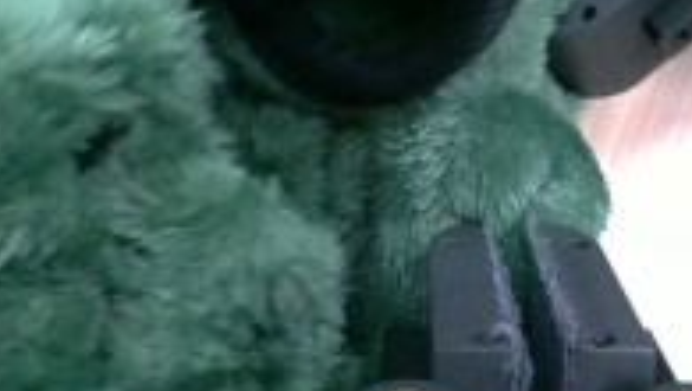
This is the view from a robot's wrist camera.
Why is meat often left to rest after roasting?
Resting helps the meat keep its juices when it is cut.
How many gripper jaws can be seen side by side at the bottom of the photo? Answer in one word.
Two
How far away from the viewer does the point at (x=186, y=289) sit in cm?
Roughly 9.4 cm
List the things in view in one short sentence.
There is fluffy green material, a pair of dark gripper jaws, a rounded black object, a dark grey part in the top right corner, and a pale surface.
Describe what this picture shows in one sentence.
A close-up of fluffy green plush material, with dark gripper jaws in front of it and a rounded black object at the top.
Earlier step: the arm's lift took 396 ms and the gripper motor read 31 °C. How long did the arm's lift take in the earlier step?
396 ms
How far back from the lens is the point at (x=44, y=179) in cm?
Roughly 8.5 cm
